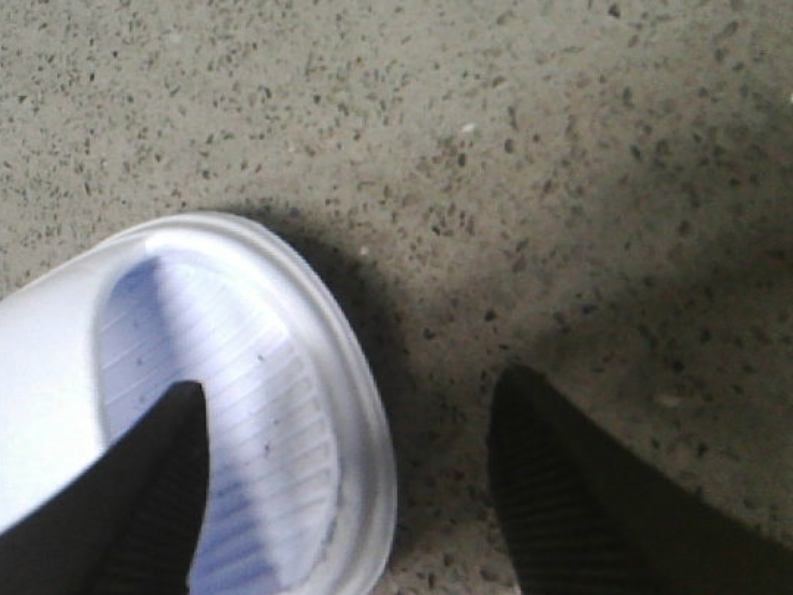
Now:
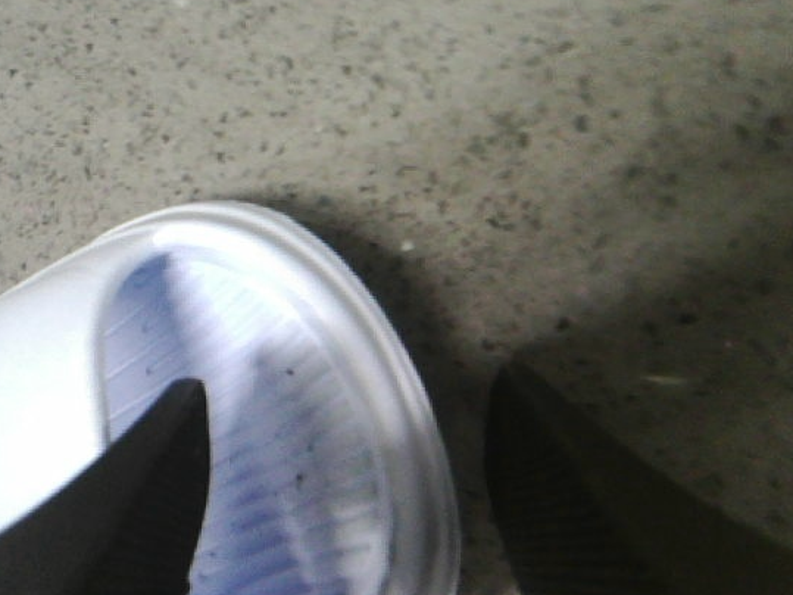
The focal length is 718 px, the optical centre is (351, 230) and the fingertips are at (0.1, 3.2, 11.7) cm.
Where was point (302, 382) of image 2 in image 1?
[270, 366]
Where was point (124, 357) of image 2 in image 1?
[117, 350]
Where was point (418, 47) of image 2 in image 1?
[377, 80]
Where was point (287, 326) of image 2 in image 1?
[259, 319]
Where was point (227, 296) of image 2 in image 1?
[208, 294]
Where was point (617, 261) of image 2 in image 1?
[534, 261]
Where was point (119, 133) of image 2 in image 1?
[117, 153]
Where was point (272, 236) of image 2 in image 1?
[250, 242]
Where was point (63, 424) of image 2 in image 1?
[65, 411]
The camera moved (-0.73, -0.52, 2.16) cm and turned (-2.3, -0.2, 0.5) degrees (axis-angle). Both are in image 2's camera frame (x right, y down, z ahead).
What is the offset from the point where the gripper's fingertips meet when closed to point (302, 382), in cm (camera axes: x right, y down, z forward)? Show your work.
Same point in image 1: (270, 366)
Lens distortion: small
With the camera's turn undone = (270, 366) rotated by (2.3, 0.2, -0.5) degrees = (274, 337)
Parallax in y = 337 − 382 = -45 px
Pixels from centre = 337 − 230 = 107 px
Depth = (focal length × move down − pixels from centre × move ahead) / parallax = (718 × (-0.52) − 107 × 2.16) / (-45) = (-373.36 − 231.12) / (-45) = -604.48 / (-45) = 13.4 cm
Right of the camera = (x − centre x) × depth / focal length = (302 − 351) × 13.4 / 718 = -0.9 cm
Down from the camera = (y − centre y) × depth / focal length = (382 − 230) × 13.4 / 718 = 2.8 cm
Offset = (right, down, depth) − fingertips = (-0.9, 2.8, 13.4) − (0.1, 3.2, 11.7) = (-1.0, -0.4, 1.7) cm
Between the fingers? no
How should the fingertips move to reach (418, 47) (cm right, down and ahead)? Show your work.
Same point in image 1: (377, 80)
Lens distortion: small
With the camera's turn undone = (377, 80) rotated by (2.3, 0.2, -0.5) degrees = (378, 49)
Parallax in x = 378 − 418 = -40 px
Pixels from centre = 378 − 351 = 27 px
Depth = (focal length × move right − pixels from centre × move ahead) / parallax = (718 × (-0.73) − 27 × 2.16) / (-40) = (-524.14 − 58.32) / (-40) = -582.46 / (-40) = 14.6 cm
Right of the camera = (x − centre x) × depth / focal length = (418 − 351) × 14.6 / 718 = 1.4 cm
Down from the camera = (y − centre y) × depth / focal length = (47 − 230) × 14.6 / 718 = -3.7 cm
Offset = (right, down, depth) − fingertips = (1.4, -3.7, 14.6) − (0.1, 3.2, 11.7) = (1.3, -6.9, 2.9) cm
Between the fingers? no
